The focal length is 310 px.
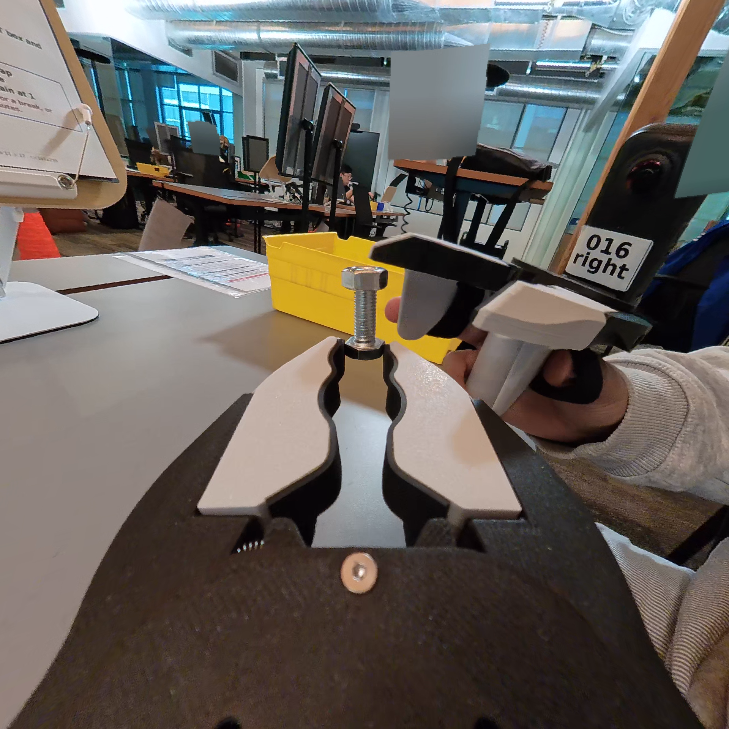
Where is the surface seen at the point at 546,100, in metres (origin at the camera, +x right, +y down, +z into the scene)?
(2.887, -4.173, 4.840)

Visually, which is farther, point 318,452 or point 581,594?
point 318,452

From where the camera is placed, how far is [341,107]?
123.8 cm

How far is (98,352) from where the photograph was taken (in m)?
0.300

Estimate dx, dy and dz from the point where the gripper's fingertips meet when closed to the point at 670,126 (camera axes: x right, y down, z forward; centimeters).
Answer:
(15.0, -10.6, 0.5)

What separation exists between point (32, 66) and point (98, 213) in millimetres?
5394

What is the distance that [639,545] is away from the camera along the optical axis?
3.516ft

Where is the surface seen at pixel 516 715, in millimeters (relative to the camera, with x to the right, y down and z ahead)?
(18, 43, 37)

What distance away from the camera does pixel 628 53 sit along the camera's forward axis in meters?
3.143

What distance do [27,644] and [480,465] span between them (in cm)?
19.0

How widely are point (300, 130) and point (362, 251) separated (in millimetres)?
750

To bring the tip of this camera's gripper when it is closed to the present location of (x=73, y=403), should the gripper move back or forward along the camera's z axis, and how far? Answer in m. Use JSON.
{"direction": "forward", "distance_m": 0.093}

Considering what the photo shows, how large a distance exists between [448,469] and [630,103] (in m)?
6.097

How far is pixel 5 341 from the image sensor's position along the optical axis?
29.0cm

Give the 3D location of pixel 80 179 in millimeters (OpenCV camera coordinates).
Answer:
(-279, -183, 301)

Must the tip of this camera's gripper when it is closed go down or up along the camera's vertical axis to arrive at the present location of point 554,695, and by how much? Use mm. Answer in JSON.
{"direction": "down", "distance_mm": 51}

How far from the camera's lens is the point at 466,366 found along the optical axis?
189mm

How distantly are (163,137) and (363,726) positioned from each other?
4.885m

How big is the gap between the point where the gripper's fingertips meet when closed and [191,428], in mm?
170

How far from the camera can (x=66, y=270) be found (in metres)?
0.467

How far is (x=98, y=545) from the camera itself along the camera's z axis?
0.156m

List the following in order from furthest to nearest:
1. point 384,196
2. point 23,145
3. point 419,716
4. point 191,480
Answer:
point 384,196 > point 23,145 > point 191,480 > point 419,716

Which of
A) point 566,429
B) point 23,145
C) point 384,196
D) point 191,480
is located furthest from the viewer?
point 384,196

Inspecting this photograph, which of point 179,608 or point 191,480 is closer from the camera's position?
point 179,608

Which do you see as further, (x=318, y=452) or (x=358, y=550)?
(x=318, y=452)

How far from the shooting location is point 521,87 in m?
4.735

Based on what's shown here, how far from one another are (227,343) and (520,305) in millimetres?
334
